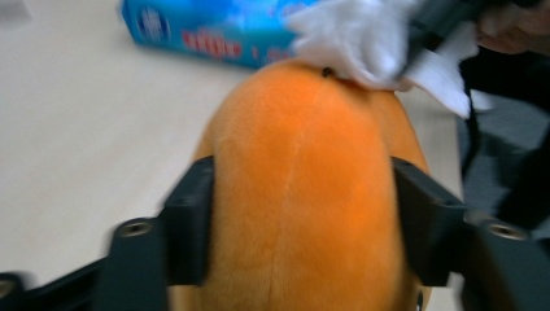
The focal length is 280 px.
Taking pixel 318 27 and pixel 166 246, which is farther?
pixel 318 27

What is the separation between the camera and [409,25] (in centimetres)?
10.0

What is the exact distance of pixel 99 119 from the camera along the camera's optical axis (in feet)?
0.75

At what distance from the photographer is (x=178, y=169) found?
0.669 ft

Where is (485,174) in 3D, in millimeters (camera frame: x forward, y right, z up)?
(1110, 846, -77)

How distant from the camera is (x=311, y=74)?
0.09m

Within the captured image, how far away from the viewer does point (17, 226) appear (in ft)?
0.54

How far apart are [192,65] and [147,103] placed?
2.79 inches

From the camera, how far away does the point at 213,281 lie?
0.07 m

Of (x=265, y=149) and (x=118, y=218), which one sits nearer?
(x=265, y=149)

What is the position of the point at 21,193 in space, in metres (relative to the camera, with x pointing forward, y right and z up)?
(0.179, -0.162, -0.025)

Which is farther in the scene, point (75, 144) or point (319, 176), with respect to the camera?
point (75, 144)

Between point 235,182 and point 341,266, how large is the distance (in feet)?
0.12

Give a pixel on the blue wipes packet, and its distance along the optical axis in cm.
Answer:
(208,33), 26.7 cm

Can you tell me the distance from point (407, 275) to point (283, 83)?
6.8cm

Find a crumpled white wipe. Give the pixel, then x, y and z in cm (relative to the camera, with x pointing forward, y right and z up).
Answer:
[362, 39], at (10.2, 3.2, 4.2)

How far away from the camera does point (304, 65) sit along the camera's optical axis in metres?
0.10

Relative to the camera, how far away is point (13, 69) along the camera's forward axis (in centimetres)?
26.0

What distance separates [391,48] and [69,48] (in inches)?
12.87
